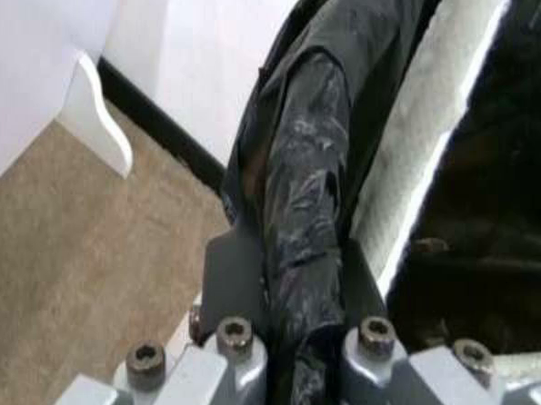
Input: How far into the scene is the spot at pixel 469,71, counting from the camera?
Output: 141 mm
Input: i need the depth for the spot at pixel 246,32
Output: 721 mm
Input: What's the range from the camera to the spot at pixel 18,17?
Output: 459 mm
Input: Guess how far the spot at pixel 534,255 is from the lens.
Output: 212 mm
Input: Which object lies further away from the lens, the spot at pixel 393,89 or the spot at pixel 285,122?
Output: The spot at pixel 393,89
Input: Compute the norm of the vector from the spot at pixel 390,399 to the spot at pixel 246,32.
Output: 674 mm
